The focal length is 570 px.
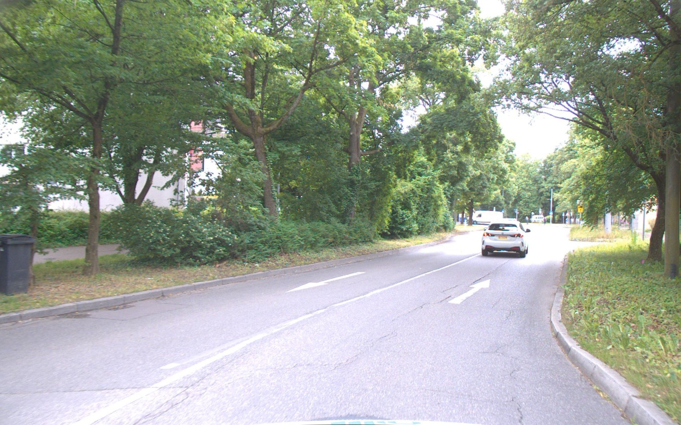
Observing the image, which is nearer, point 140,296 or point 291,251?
point 140,296

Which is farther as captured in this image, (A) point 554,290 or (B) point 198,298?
(A) point 554,290

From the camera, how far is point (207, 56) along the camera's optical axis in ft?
36.3

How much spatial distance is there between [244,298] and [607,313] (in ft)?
20.7

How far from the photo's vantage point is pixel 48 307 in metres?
8.64

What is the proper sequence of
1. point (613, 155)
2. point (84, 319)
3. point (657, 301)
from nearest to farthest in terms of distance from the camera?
point (84, 319) < point (657, 301) < point (613, 155)

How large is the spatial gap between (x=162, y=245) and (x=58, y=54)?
497cm

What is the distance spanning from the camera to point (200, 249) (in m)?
14.1

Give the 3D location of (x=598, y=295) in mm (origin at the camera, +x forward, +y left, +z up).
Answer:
(9822, -4330, -1416)

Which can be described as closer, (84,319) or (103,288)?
(84,319)

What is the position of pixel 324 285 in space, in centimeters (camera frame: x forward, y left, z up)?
(1288, 49, -164)

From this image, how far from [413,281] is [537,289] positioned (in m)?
2.81

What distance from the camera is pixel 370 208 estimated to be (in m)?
27.7

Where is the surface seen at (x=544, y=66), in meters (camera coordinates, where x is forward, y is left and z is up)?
(14.42, -5.01, 3.43)

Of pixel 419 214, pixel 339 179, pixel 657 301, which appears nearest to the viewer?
pixel 657 301

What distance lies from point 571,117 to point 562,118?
274mm

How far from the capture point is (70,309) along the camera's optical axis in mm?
8967

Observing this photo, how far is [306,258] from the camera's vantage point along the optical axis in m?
17.9

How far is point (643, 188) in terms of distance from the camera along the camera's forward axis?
20.5 meters

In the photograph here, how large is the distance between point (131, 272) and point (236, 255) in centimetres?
320

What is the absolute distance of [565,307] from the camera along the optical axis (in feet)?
31.3

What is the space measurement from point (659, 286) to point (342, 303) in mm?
6850

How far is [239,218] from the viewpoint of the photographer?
15.4 meters
